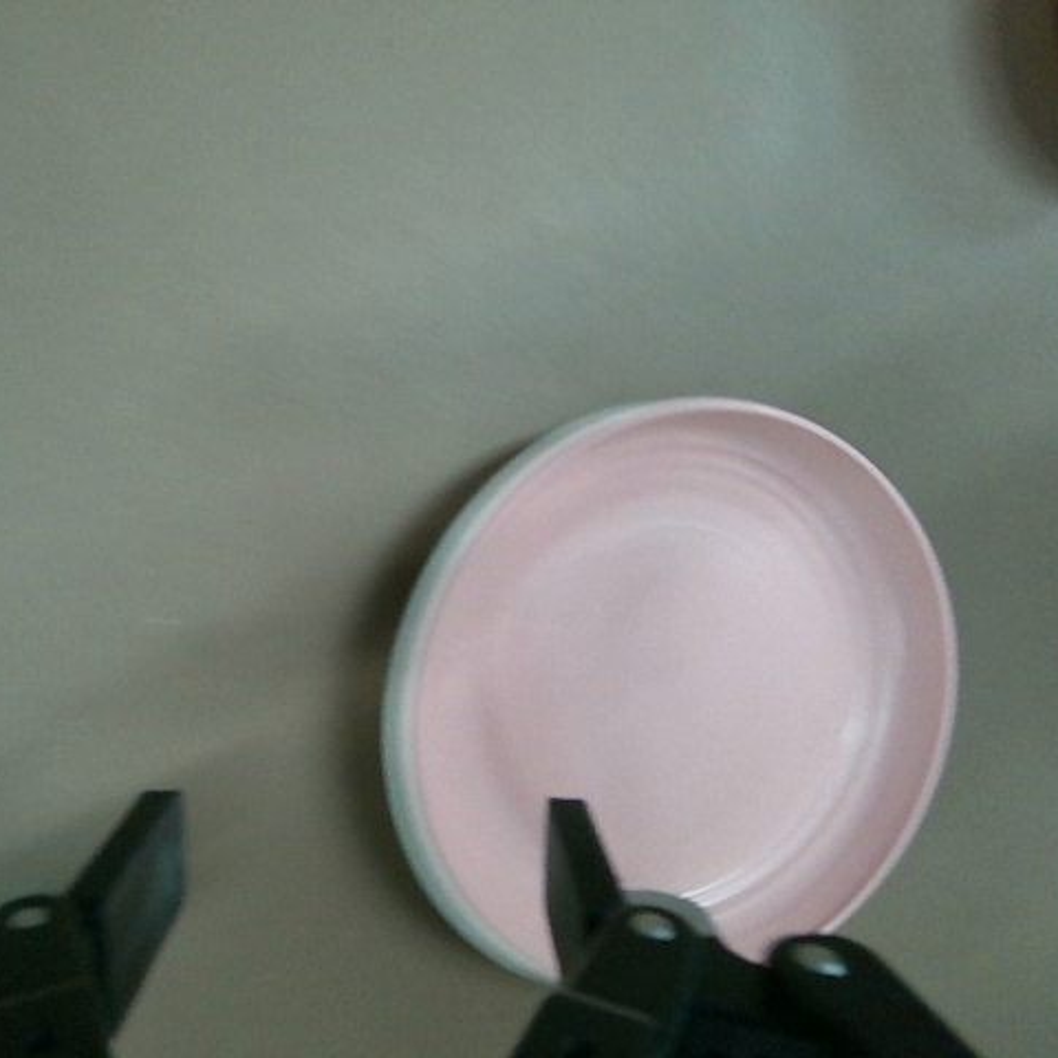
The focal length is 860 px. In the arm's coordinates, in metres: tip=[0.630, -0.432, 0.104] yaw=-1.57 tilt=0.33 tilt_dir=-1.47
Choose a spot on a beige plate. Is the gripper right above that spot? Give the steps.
Beige plate: at (417, 730)
Where the gripper would land: (274, 725)
Gap right in the image ≈ 0.038 m
Gap up in the image ≈ 0.001 m
Image right, in the arm's axes = (cos(yaw), sin(yaw)) = (cos(-1.57), sin(-1.57)) = (0.001, -1.000)
Image up, in the arm's axes = (-sin(yaw), cos(yaw)) = (1.000, 0.001)
Move = gap right × image right + gap up × image up = 0.038 × (0.001, -1.000) + 0.001 × (1.000, 0.001) = (0.001, -0.038) m
New position = tip + move = (0.630, -0.432) + (0.001, -0.038) = (0.631, -0.470) m
Distance to move = √(0.001² + (-0.038)²) = 0.038 m
Lined up (within 0.02 m)? 0.038 ≥ 0.02, so no
